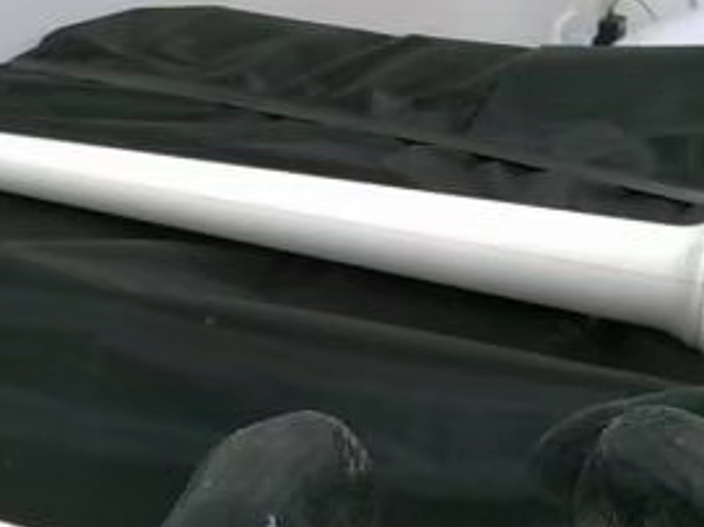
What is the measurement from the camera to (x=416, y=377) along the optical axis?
0.36 meters

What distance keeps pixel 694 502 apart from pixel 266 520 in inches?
1.21

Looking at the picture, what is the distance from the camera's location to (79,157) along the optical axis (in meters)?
0.53

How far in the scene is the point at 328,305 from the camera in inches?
16.64

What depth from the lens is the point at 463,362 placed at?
1.205ft

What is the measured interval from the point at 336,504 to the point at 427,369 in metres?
0.29

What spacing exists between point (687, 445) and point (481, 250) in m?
0.32

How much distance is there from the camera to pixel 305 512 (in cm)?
7.5

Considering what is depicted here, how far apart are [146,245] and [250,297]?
82mm

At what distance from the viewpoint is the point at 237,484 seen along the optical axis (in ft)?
0.25

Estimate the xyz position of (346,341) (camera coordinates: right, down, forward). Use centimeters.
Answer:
(-0.3, 2.9, 38.8)

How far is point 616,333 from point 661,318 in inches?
0.96

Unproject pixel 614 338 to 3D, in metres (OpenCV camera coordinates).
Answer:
(0.096, 0.028, 0.382)

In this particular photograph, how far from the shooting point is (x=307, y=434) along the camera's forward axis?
0.296 feet

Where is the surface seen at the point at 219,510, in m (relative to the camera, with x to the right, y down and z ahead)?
(-0.010, 0.017, 0.073)

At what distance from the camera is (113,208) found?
0.52 meters

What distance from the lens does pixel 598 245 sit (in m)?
0.38
